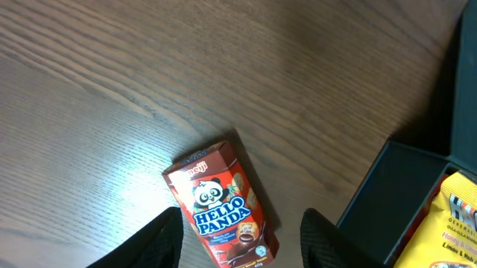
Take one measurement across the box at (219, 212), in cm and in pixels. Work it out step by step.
Physical span ≈ 7.5 cm
Endpoints: (192, 227), (255, 195)
Span in pixels = √((255 - 192)² + (227 - 195)²) = 71 px
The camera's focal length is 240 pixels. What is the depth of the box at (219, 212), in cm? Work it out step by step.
Distance = focal length · physical span / span in pixels = 240 · 7.5 / 71 = 25.4 cm
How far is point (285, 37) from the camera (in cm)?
26.3
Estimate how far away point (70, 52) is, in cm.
25.1
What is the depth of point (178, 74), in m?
0.262
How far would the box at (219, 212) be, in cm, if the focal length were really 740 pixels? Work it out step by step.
Distance = focal length · physical span / span in pixels = 740 · 7.5 / 71 = 78.2 cm
